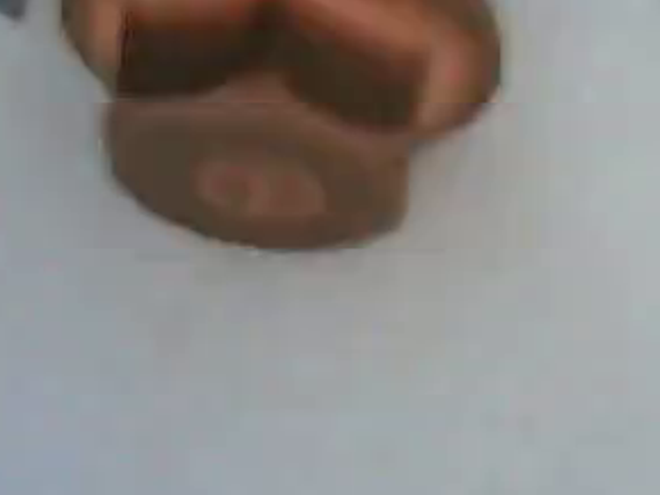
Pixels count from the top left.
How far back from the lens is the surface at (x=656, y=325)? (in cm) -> 16.1 centimetres.
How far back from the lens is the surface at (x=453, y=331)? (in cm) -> 15.8 centimetres.
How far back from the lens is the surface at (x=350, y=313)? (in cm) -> 15.5 centimetres.
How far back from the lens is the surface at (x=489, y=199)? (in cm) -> 14.9 centimetres.
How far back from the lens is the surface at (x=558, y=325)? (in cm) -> 15.9 centimetres.
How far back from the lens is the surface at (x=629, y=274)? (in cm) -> 15.7 centimetres.
